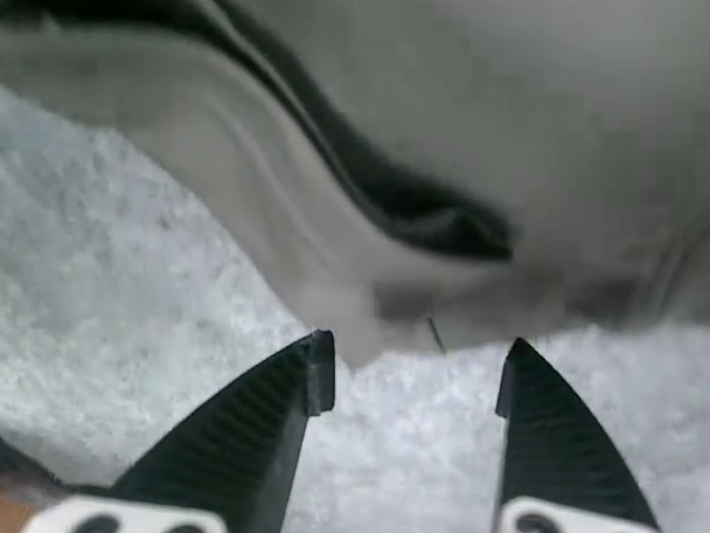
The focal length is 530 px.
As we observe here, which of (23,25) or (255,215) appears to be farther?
(255,215)

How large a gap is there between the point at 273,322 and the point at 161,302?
0.116ft

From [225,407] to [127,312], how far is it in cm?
8.4

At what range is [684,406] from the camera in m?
0.170

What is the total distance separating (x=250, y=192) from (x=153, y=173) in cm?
2.9

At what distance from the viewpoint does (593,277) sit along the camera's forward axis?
141 millimetres

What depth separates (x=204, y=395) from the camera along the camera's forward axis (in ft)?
0.633

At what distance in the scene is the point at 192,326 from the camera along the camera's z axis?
0.563 ft

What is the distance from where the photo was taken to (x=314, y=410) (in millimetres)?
121

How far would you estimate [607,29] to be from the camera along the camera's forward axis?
107 mm

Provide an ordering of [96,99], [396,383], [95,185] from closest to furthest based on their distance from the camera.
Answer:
[96,99], [95,185], [396,383]

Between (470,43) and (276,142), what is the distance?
0.047 metres

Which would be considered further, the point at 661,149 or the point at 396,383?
the point at 396,383

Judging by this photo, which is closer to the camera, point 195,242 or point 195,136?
point 195,136

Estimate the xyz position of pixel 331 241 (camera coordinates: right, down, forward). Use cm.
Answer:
(-0.6, -0.6, 13.3)

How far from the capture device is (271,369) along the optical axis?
0.379ft

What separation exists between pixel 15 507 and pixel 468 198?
24.4 cm

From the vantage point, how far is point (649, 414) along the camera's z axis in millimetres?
175

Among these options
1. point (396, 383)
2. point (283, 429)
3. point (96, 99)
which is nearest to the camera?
point (283, 429)

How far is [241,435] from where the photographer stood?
0.095 meters

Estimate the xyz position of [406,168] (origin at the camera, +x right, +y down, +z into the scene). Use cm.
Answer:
(1.2, -2.3, 12.3)

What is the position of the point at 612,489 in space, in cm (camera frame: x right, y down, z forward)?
(3.9, 3.4, 8.2)

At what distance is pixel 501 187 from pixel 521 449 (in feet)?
0.201
